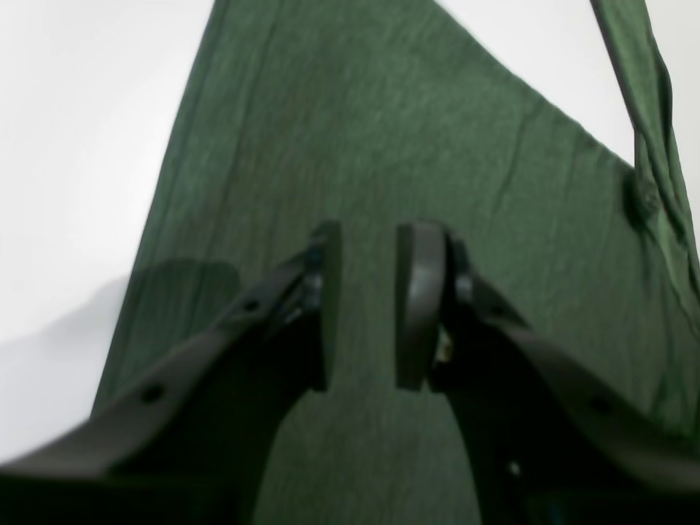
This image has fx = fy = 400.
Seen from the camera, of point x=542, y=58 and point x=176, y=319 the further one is point x=542, y=58.
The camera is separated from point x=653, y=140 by 380 millimetres.
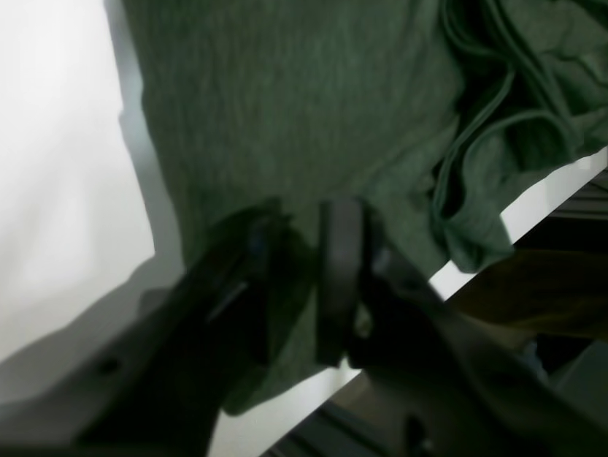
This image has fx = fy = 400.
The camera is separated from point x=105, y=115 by 117 millimetres.
